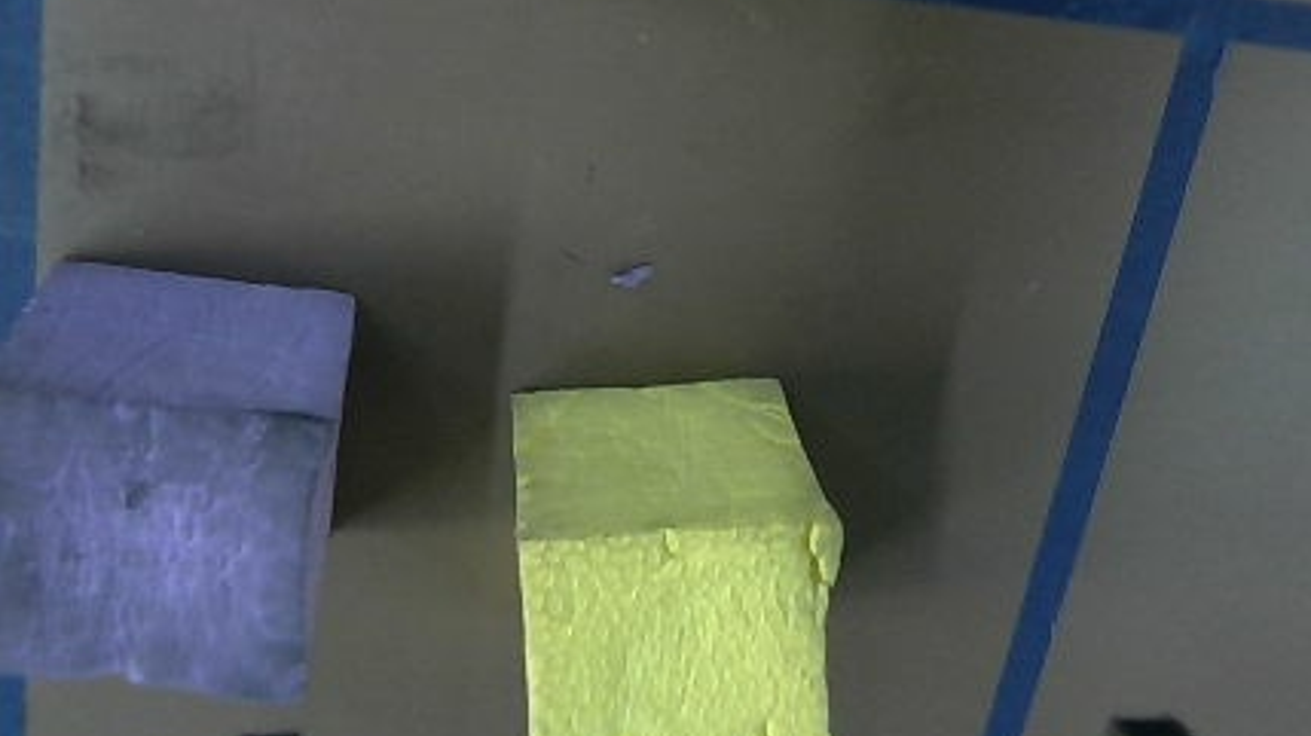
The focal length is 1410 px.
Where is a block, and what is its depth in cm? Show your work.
Pixel: (676, 520)
Edge pixels: (524, 606), (829, 588)
Span in the image = sqrt((829 - 524)^2 + (606 - 588)^2) = 306 px
Real span: about 5.6 cm
Distance from the camera = focal length * real span / span in the image = 1410 * 5.6 / 306 = 25.8 cm
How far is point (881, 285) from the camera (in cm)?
30.5
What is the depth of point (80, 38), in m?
0.27
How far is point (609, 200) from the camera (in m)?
0.29
